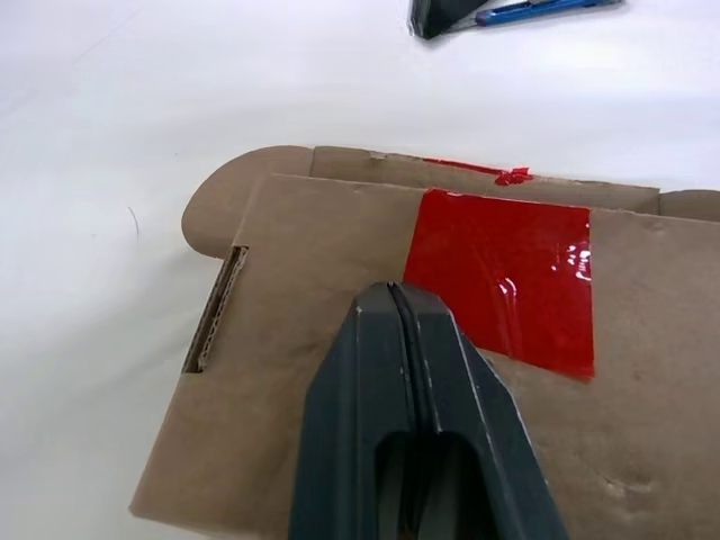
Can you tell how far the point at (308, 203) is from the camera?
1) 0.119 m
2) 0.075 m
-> 1) 0.119 m
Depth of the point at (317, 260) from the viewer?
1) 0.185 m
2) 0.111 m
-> 2) 0.111 m
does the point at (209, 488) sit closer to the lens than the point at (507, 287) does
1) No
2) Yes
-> 2) Yes
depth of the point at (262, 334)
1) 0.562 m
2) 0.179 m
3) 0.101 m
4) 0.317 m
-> 3) 0.101 m
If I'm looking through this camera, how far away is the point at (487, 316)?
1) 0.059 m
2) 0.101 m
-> 2) 0.101 m
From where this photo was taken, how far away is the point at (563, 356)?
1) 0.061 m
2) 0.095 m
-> 2) 0.095 m
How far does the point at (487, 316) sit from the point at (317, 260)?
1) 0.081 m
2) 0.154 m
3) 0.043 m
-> 3) 0.043 m
